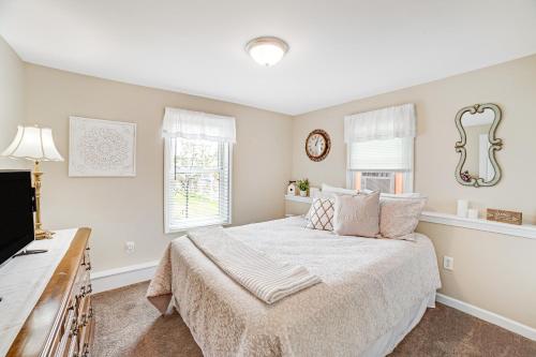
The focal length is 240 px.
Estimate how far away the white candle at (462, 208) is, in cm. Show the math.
Opposite edges: (463, 199), (462, 217)
Real size ≈ 17.3 cm
Apparent size = √((463 - 462)² + (217 - 199)²) = 18 px
Distance from the camera = focal length × real size / apparent size = 240 × 17.3 / 18 = 230.7 cm
